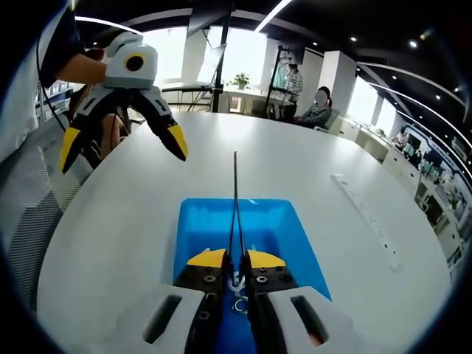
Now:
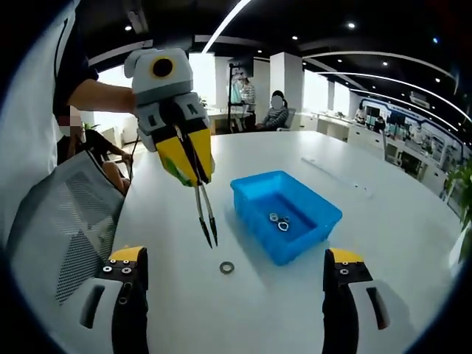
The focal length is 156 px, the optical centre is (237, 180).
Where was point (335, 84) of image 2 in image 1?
[384, 100]
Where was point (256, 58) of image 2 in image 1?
[310, 50]
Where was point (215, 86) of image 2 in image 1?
[263, 67]
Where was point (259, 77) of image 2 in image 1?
[310, 69]
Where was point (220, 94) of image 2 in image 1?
[265, 76]
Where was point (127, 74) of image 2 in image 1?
moved
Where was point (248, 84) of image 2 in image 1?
[296, 73]
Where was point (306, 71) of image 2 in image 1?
[358, 78]
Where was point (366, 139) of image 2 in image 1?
[401, 168]
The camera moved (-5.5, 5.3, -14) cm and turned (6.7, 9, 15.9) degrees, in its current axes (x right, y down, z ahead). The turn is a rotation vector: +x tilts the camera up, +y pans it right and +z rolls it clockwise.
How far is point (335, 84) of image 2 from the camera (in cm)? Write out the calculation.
Same point in image 1: (384, 100)
Lens distortion: too large to triangulate
Depth by eye ~ 408.4 cm
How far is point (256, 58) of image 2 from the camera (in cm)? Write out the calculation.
Same point in image 1: (310, 50)
Lens distortion: too large to triangulate
Depth by eye ~ 358.3 cm
